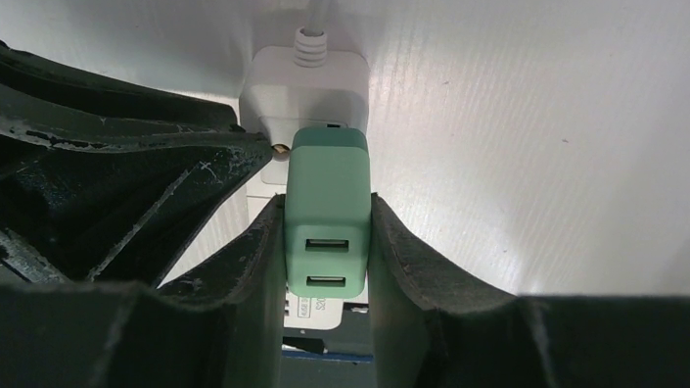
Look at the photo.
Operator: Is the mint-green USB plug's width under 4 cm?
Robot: yes
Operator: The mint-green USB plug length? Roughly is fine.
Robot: 6 cm
